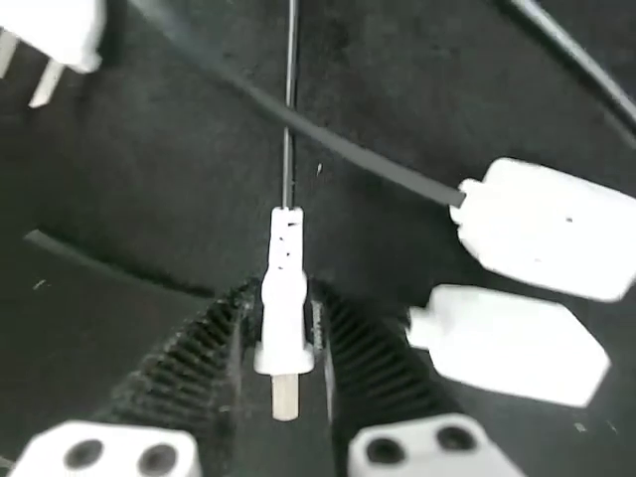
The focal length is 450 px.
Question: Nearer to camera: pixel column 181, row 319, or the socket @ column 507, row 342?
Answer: the socket @ column 507, row 342

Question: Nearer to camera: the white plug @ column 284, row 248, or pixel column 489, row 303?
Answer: the white plug @ column 284, row 248

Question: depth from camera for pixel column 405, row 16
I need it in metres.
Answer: 0.122 m

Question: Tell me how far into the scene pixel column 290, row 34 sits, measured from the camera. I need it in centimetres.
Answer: 12.6 cm

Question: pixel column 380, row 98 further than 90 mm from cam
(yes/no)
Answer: yes

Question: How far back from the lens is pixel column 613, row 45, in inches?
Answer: 4.9 in

